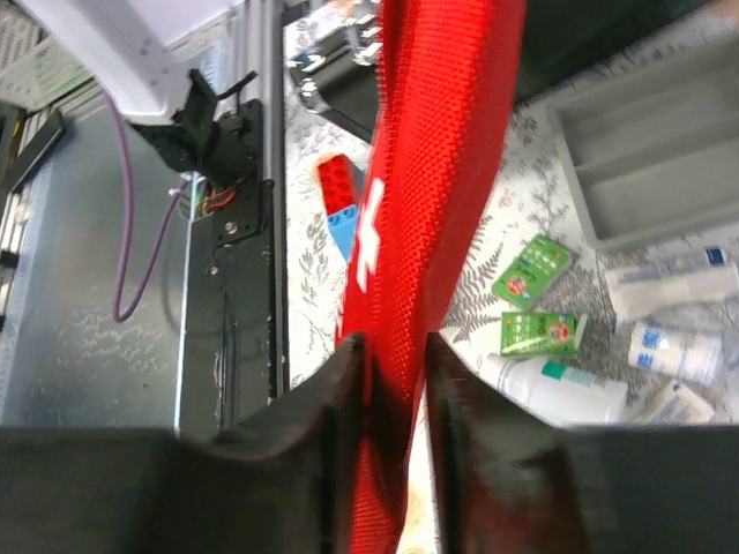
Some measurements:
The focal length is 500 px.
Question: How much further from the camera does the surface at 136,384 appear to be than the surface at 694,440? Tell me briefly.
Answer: Estimated 56.6 cm.

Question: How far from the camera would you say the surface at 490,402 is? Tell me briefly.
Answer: That's 9.0 cm.

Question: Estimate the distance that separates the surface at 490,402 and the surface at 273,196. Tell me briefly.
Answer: roughly 52.8 cm

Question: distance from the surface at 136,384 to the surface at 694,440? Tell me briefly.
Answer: It's about 64.9 cm.

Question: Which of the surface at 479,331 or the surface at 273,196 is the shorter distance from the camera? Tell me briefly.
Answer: Going with the surface at 479,331.

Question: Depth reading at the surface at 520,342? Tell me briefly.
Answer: The surface at 520,342 sits about 38.0 cm away.

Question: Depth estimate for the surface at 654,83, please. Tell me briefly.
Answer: 40.0 cm.

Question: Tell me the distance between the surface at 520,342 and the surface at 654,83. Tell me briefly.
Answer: Estimated: 24.3 cm.

